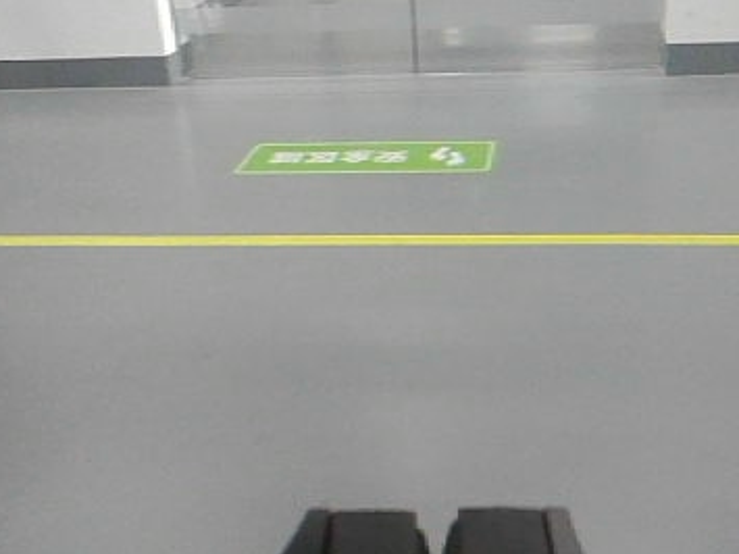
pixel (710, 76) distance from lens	350.3 centimetres
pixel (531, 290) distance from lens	214.1 centimetres
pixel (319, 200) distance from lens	270.5 centimetres
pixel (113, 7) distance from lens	375.2 centimetres
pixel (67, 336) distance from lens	211.6 centimetres
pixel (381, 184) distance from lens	276.9 centimetres
